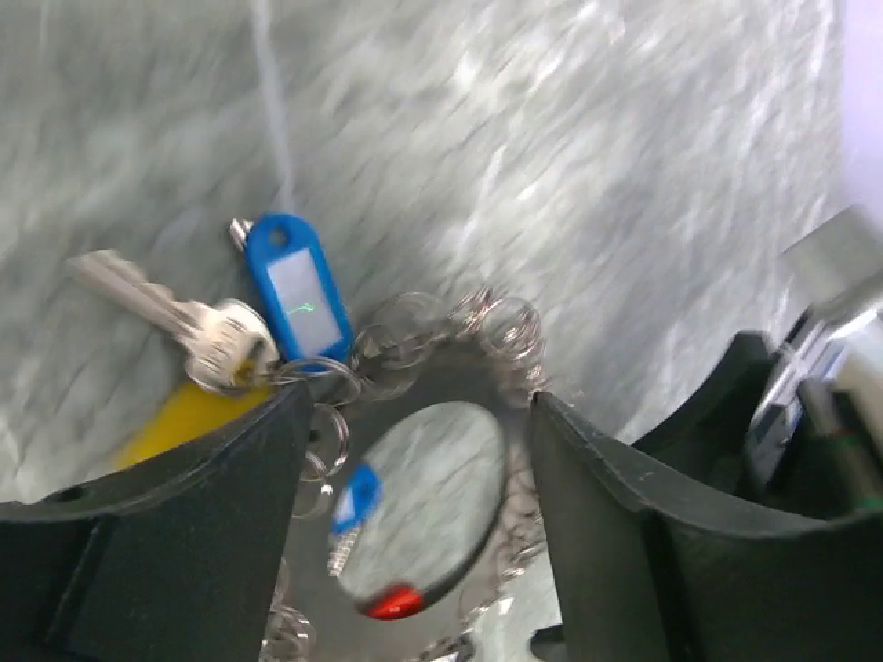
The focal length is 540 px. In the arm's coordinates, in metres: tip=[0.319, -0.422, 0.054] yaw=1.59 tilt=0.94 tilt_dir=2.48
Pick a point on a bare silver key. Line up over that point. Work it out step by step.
Bare silver key: pixel (228, 334)
Spot straight below the gripper: (356, 373)
Offset right in the picture ≈ -0.040 m
Offset up in the picture ≈ 0.018 m
Picture right, in the arm's axes = (cos(yaw), sin(yaw)) = (cos(1.59), sin(1.59)) = (-0.019, 1.000)
Picture up, in the arm's axes = (-sin(yaw), cos(yaw)) = (-1.000, -0.019)
Move = offset right * picture right + offset up * picture up = -0.040 * (-0.019, 1.000) + 0.018 * (-1.000, -0.019) = (-0.017, -0.040) m
New position = tip + move = (0.319, -0.422) + (-0.017, -0.040) = (0.302, -0.462) m
Distance to move = sqrt((-0.017)^2 + (-0.040)^2) = 0.043 m
Lined up to begin with (within 0.02 m)? 0.043 >= 0.02, so no
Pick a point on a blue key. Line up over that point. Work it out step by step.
Blue key: pixel (305, 311)
Spot straight below the gripper: (356, 373)
Offset right in the picture ≈ -0.019 m
Offset up in the picture ≈ 0.022 m
Picture right, in the arm's axes = (cos(yaw), sin(yaw)) = (cos(1.59), sin(1.59)) = (-0.019, 1.000)
Picture up, in the arm's axes = (-sin(yaw), cos(yaw)) = (-1.000, -0.019)
Move = offset right * picture right + offset up * picture up = -0.019 * (-0.019, 1.000) + 0.022 * (-1.000, -0.019) = (-0.022, -0.019) m
New position = tip + move = (0.319, -0.422) + (-0.022, -0.019) = (0.297, -0.441) m
Distance to move = sqrt((-0.022)^2 + (-0.019)^2) = 0.029 m
Lined up to begin with (within 0.02 m)? 0.029 >= 0.02, so no
